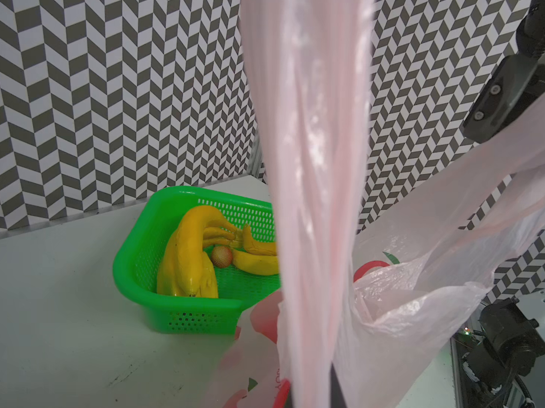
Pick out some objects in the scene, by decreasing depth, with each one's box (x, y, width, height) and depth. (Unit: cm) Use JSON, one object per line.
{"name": "yellow banana", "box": [242, 224, 35, 32], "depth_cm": 48.0}
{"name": "yellow banana", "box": [232, 249, 47, 26], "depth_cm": 46.0}
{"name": "yellow banana", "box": [203, 226, 33, 15], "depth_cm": 43.7}
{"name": "yellow banana", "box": [157, 206, 80, 92], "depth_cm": 31.2}
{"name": "green plastic basket", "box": [113, 186, 167, 148], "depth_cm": 30.9}

